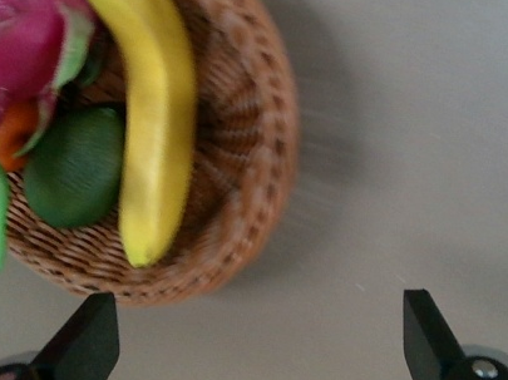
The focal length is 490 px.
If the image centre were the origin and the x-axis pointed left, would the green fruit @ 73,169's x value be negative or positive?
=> positive
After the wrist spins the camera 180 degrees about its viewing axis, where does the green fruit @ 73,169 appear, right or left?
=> right
